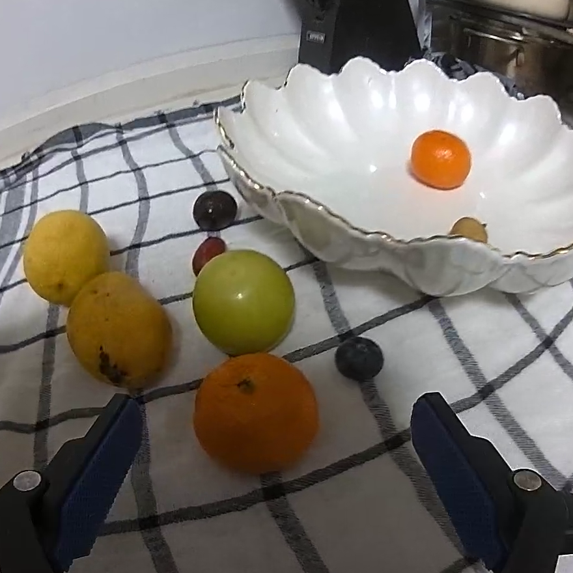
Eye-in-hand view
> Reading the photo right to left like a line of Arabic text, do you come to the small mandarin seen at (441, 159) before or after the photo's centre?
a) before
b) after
a)
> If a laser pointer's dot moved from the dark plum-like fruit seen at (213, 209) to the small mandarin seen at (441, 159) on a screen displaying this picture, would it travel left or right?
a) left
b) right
b)
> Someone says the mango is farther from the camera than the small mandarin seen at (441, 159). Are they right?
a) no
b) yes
a)
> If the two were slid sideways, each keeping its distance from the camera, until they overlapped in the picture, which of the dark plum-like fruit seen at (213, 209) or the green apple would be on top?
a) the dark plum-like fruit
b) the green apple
b)
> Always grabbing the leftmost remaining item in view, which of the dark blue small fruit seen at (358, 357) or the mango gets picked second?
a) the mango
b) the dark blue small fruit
b)
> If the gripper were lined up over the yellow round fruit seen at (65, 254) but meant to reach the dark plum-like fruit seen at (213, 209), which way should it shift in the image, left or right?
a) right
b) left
a)
